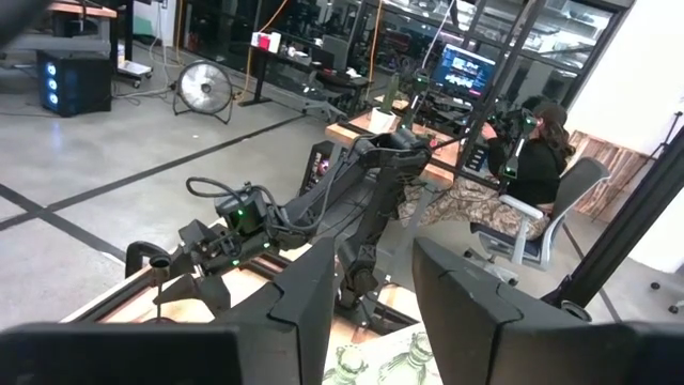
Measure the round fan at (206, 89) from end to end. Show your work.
Actual span ≈ 57.0 cm
Edge pixels: (198, 112), (215, 64)
Span in pixels = √((215 − 198)² + (112 − 64)²) = 51 px
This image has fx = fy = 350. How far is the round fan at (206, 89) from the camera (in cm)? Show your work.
Depth = focal length × actual span / span in pixels = 350 × 57.0 / 51 = 391.2 cm
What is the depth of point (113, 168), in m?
2.585
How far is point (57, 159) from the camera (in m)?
2.472
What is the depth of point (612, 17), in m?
3.840
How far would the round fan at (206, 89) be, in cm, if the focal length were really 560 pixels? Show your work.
Depth = focal length × actual span / span in pixels = 560 × 57.0 / 51 = 625.9 cm
